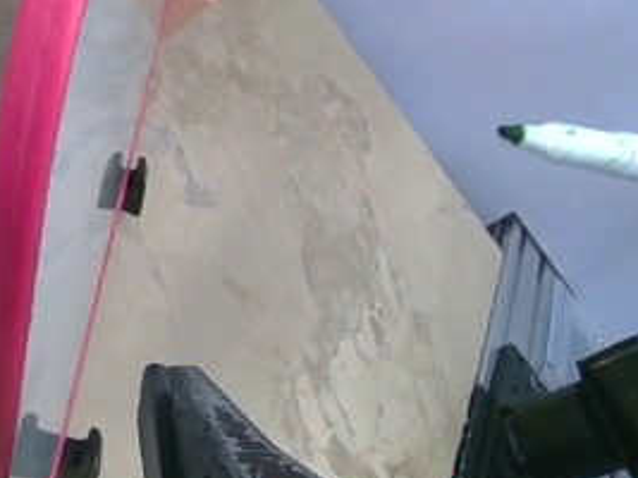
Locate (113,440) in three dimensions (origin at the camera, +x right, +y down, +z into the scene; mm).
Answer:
(-90, 89, 446)

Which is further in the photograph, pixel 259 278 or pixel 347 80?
pixel 347 80

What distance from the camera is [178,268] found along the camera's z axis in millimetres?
547

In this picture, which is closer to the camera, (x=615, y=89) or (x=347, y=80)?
(x=347, y=80)

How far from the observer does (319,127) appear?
30.62 inches

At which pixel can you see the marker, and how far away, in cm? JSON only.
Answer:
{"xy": [622, 151], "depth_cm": 23.3}

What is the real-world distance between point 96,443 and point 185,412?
0.32 m

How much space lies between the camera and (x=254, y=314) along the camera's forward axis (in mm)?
588

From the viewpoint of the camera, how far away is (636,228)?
3.239ft

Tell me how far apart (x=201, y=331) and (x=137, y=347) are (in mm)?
55

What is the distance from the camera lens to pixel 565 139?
0.23 meters

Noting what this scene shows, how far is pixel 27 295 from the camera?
10.6 centimetres

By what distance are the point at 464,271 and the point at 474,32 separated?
214mm

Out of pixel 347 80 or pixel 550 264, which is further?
pixel 550 264

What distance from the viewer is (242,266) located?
601 millimetres

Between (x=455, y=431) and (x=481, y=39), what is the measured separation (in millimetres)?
369

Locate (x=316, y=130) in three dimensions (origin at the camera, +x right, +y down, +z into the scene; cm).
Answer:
(-0.5, -8.0, 77.0)

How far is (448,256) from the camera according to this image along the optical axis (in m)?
0.86
